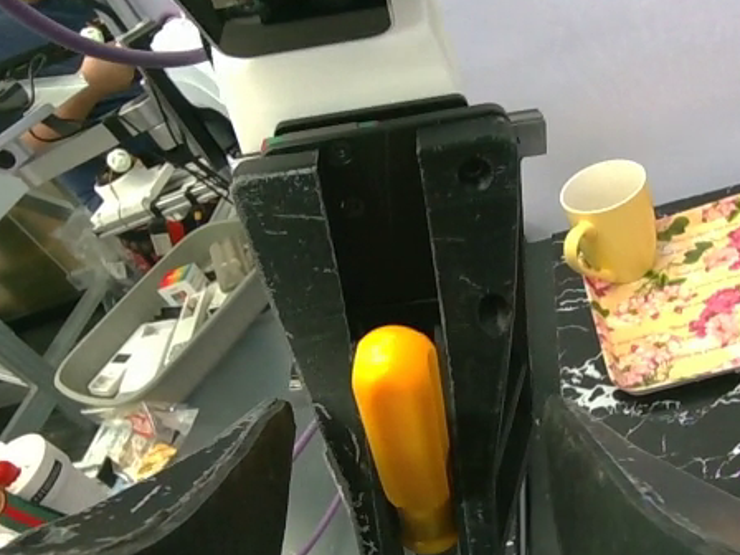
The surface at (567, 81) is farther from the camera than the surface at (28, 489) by 4.0 inches.
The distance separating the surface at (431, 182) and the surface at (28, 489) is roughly 22.9 inches.
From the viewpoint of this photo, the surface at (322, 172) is 6.2 inches away.
